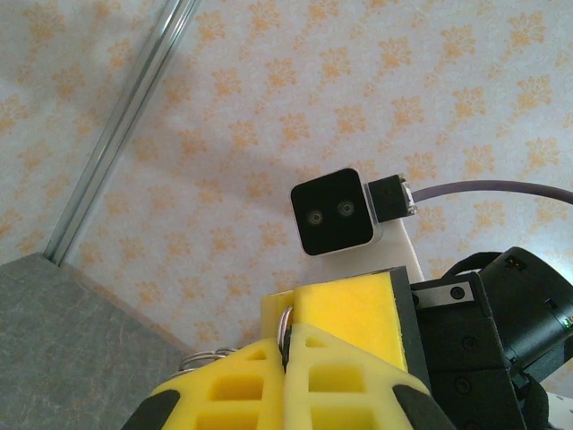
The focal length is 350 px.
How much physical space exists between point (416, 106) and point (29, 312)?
709mm

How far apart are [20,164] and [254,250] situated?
0.393 m

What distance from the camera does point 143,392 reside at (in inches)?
21.63

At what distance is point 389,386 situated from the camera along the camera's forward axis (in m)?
0.061

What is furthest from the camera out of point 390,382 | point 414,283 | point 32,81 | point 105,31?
point 105,31

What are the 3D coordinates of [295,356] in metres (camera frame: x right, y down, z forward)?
(0.003, 0.029, 0.072)

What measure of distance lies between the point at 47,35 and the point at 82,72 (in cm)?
8.3

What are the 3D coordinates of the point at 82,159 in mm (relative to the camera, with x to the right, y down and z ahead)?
(-361, -101, 633)

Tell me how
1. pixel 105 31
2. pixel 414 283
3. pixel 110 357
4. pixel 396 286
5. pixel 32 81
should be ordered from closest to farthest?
pixel 396 286
pixel 414 283
pixel 32 81
pixel 105 31
pixel 110 357

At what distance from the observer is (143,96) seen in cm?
62.7

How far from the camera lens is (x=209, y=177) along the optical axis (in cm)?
65.5

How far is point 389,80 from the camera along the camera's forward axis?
22.75 inches

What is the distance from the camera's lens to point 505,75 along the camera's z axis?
55.1cm

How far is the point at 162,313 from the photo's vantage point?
0.720 metres

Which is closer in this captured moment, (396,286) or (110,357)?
(396,286)

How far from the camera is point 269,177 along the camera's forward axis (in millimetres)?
639

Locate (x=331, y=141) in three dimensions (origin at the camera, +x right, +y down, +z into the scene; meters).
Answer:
(0.086, -0.130, 0.611)

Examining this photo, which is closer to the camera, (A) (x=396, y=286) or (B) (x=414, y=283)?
(A) (x=396, y=286)

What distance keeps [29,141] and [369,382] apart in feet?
1.940

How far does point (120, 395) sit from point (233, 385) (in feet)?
1.847

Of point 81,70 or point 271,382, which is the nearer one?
point 271,382

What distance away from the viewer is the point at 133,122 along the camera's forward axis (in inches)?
25.44

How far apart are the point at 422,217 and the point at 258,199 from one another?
0.292 m
